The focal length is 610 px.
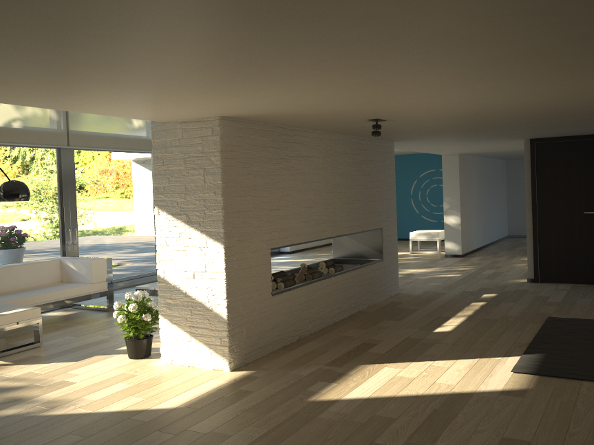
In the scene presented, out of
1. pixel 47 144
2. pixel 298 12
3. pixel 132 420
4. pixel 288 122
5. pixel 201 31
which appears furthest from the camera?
pixel 47 144

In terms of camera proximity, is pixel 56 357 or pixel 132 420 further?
pixel 56 357

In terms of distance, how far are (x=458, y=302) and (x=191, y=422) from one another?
14.0 ft

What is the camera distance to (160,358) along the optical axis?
5.16m

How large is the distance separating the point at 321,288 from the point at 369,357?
120 cm

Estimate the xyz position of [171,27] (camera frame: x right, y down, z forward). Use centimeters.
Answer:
(-44, -68, 212)

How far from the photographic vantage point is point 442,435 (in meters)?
3.36

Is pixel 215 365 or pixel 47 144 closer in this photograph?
pixel 215 365

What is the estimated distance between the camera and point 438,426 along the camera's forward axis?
349 cm

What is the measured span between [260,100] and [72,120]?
533 cm

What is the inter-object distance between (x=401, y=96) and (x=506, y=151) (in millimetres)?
8033

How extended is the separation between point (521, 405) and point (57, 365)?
3592 mm

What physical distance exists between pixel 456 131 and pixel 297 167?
80.5 inches

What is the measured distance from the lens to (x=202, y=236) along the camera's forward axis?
4751 mm

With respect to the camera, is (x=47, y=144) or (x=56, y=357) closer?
(x=56, y=357)

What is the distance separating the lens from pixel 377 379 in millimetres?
4390

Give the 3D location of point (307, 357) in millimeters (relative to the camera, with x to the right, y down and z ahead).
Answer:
(84, 1103, 5032)

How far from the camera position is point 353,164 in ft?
22.0

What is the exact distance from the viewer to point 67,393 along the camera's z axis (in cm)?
434

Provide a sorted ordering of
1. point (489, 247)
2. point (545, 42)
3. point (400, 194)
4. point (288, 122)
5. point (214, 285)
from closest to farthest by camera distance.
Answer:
1. point (545, 42)
2. point (214, 285)
3. point (288, 122)
4. point (489, 247)
5. point (400, 194)

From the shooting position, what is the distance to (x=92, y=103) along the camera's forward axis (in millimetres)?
3748

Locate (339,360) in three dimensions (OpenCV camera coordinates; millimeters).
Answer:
(340, 1101, 4897)

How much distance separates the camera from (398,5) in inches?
77.2
